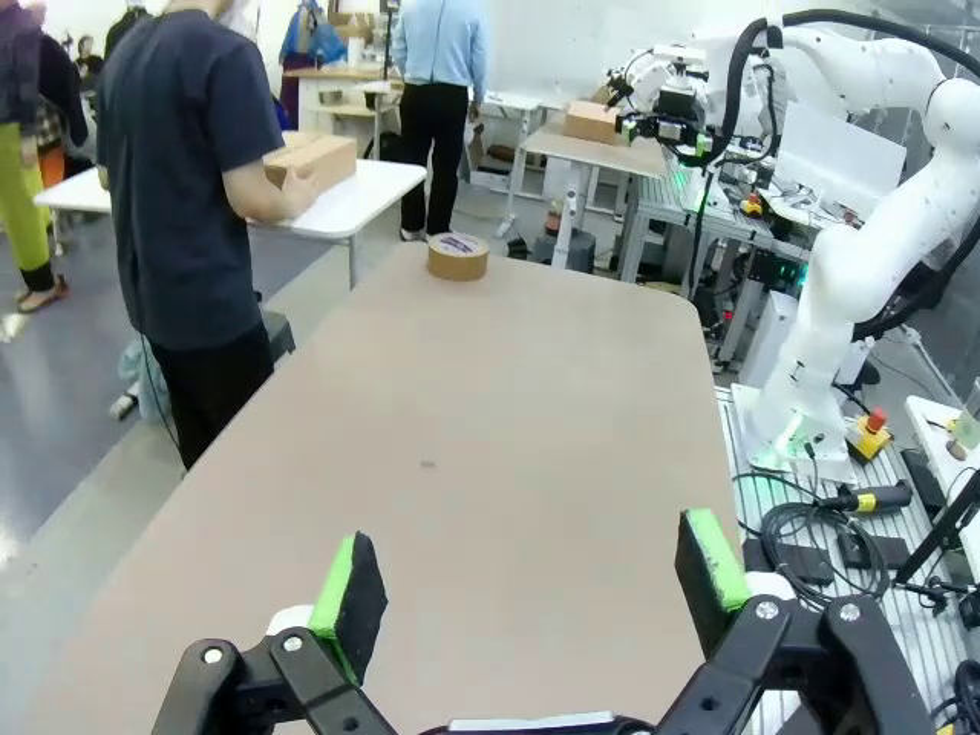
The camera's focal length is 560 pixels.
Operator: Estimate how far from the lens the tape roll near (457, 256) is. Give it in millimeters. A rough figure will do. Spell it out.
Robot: Nine hundred eighty-nine millimetres
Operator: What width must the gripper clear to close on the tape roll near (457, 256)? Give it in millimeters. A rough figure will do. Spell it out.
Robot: One hundred eight millimetres
